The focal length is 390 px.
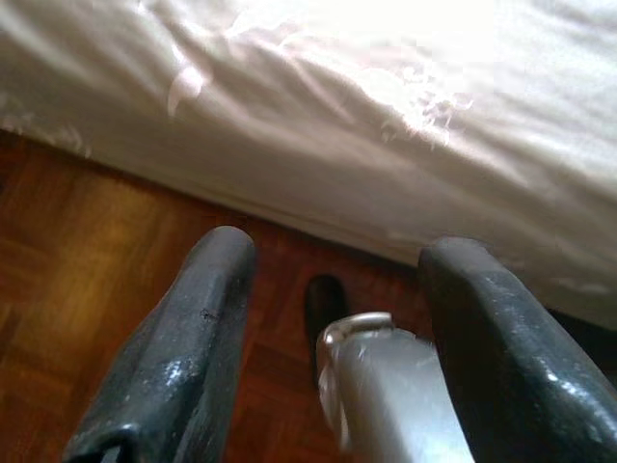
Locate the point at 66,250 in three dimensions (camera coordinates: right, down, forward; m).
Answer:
(-0.432, 0.039, 0.701)

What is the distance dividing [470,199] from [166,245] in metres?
0.551

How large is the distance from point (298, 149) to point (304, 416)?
0.527m

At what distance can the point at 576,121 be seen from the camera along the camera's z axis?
0.249 metres

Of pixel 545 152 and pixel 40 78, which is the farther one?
pixel 40 78

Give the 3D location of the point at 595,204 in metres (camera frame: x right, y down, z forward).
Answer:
(0.191, -0.016, 0.255)

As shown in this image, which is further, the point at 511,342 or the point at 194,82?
the point at 194,82

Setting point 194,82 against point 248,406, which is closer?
point 194,82

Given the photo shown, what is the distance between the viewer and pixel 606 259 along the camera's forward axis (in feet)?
0.918

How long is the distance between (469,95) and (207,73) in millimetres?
180

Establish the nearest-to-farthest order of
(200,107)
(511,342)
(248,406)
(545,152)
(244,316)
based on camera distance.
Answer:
(511,342) → (244,316) → (545,152) → (200,107) → (248,406)

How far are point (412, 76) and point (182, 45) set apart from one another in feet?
0.526

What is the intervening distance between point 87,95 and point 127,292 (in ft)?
1.495

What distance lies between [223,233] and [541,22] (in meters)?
0.280

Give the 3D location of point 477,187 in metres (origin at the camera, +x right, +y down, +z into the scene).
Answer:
(0.118, -0.028, 0.269)

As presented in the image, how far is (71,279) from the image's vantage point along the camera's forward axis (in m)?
0.696

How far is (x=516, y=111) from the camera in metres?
0.253

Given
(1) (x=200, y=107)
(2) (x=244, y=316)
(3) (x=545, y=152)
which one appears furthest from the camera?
(1) (x=200, y=107)

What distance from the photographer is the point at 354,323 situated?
330 mm

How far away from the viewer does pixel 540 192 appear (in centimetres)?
25.9

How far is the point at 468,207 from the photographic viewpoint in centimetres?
27.9

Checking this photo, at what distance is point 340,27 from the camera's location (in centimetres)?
26.5

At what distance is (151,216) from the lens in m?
0.691
